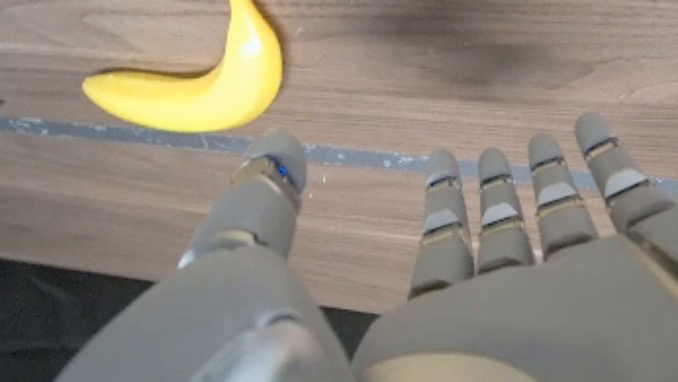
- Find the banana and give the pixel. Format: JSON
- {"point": [243, 67]}
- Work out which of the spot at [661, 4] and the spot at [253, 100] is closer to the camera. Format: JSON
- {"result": "spot at [661, 4]"}
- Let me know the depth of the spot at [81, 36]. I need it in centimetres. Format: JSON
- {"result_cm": 33.8}
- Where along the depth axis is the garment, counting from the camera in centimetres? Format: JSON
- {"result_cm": null}
